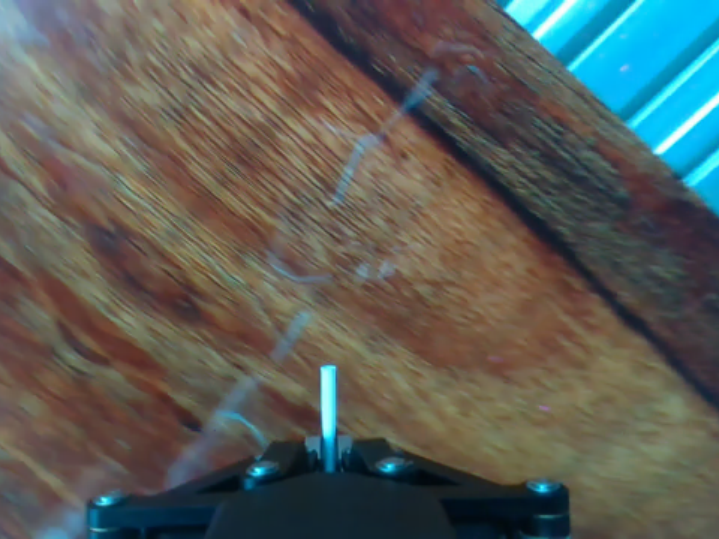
Q: Say the depth of the spot at column 195, row 232.
A: Measured from the camera, the spot at column 195, row 232 is 354 mm away.
Q: Taking depth into account, what's the distance between the spot at column 51, row 355 and the spot at column 92, row 193?
A: The estimated distance from the spot at column 92, row 193 to the spot at column 51, row 355 is 99 mm.
Q: Straight-line distance, the spot at column 534, row 446 to the spot at column 715, row 122?
A: Going straight from the spot at column 534, row 446 to the spot at column 715, row 122 covers 185 mm.
Q: Are the camera and the spot at column 504, row 379 more than 650 mm apart? True or false?
A: False
Q: Which one's further back, the spot at column 715, row 122 or the spot at column 51, row 355?
A: Of the spot at column 715, row 122 and the spot at column 51, row 355, the more distant from the viewpoint is the spot at column 51, row 355.
Q: Camera-to-spot at column 87, row 328 range?
A: The depth of the spot at column 87, row 328 is 374 mm.
